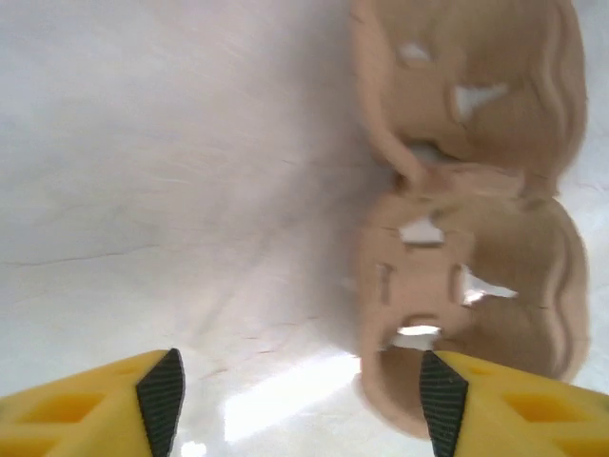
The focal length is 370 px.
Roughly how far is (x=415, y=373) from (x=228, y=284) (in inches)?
3.73

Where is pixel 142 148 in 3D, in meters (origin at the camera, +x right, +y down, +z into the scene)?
(-0.071, -0.037, 0.169)

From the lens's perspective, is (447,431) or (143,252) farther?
(143,252)

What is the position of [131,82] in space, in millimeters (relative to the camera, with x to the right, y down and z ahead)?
(-76, -67, 168)

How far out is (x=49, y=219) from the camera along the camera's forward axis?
16.4cm

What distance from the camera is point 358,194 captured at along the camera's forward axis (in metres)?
0.186

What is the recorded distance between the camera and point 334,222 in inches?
7.27

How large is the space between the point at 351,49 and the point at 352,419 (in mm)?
186

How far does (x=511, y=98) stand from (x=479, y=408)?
15.3 centimetres

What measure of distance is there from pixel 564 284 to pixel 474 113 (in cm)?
9.1

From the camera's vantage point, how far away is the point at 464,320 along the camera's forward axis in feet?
0.640

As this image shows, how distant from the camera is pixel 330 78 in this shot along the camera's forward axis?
0.599ft

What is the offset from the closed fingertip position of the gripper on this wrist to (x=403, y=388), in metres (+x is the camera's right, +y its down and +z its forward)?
(0.043, 0.031, 0.062)

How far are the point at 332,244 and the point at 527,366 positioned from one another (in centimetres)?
10.4

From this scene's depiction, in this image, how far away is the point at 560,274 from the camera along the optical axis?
0.160 m

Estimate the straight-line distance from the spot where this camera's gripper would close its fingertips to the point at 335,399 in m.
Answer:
0.108

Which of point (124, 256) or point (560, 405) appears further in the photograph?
point (124, 256)

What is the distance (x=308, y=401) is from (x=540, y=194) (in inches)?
5.56

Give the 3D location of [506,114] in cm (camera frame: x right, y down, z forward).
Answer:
(9.7, -5.4, 17.4)

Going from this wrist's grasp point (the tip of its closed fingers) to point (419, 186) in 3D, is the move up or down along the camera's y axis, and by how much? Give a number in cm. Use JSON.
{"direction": "up", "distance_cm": 5.1}

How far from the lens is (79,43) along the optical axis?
164 mm

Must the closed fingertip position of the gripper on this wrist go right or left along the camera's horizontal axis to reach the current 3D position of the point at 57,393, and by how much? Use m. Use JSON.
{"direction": "left", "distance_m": 0.047}

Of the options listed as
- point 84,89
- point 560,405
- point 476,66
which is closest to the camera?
point 560,405

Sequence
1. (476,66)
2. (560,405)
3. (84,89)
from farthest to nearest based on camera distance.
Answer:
(476,66) → (84,89) → (560,405)

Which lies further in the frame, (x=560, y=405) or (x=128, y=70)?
(x=128, y=70)

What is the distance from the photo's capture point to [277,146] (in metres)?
0.179

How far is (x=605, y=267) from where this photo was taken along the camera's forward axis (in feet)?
0.692
